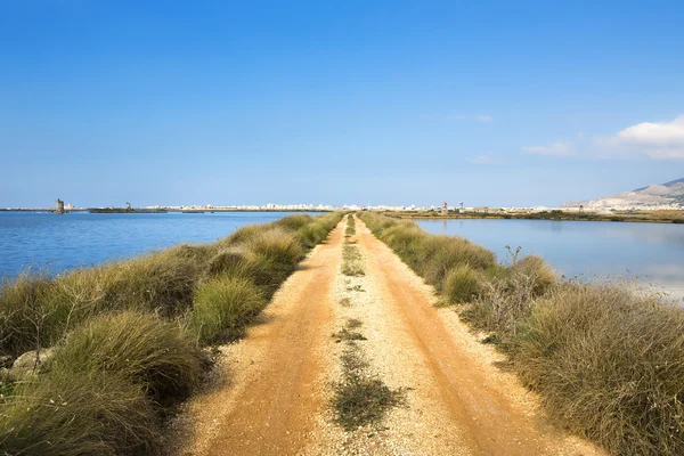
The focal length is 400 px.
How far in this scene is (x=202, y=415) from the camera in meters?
4.54

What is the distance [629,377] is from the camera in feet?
13.3

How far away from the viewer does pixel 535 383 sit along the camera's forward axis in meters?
5.12

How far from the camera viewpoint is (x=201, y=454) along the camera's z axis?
382 cm

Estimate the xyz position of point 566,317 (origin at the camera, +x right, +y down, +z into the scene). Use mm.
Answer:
(3155, 1260, 5695)

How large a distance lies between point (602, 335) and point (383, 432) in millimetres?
2680

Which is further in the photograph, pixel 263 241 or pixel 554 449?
pixel 263 241

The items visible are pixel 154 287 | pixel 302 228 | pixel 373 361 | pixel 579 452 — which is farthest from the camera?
pixel 302 228

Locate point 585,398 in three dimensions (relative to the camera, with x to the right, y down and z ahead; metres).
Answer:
(2.53, 1.77, 4.20)

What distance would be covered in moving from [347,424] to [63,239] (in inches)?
1372

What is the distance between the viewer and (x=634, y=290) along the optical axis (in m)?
6.54

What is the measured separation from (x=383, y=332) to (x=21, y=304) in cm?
605

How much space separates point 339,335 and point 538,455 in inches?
162

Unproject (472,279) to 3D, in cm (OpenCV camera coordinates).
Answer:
(337, 134, 1044)

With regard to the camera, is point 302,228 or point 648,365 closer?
point 648,365

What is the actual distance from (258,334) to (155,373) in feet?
9.51

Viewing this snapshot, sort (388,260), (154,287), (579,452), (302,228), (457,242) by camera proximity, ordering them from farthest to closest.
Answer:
(302,228), (388,260), (457,242), (154,287), (579,452)

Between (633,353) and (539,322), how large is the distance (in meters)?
1.76

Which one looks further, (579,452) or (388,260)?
(388,260)

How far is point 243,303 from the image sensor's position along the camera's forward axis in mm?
8500

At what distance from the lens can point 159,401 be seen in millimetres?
4707

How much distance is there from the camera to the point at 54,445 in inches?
117

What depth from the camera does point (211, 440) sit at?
404cm
